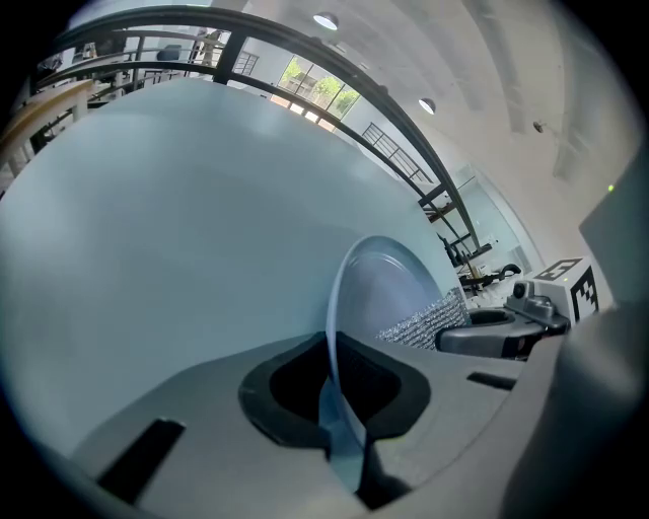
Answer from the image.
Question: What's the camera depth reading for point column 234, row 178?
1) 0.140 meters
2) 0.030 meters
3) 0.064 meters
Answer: 1

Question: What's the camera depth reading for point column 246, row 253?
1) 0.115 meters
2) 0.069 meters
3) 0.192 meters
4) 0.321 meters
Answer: 1

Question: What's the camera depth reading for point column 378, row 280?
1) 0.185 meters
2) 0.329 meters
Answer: 1

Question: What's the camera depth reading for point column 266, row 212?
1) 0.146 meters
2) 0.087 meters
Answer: 1

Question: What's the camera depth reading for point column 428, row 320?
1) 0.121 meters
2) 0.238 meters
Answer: 1

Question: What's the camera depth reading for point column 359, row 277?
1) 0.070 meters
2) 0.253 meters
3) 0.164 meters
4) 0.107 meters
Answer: 3

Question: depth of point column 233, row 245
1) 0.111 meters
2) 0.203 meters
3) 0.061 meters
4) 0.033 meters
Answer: 1

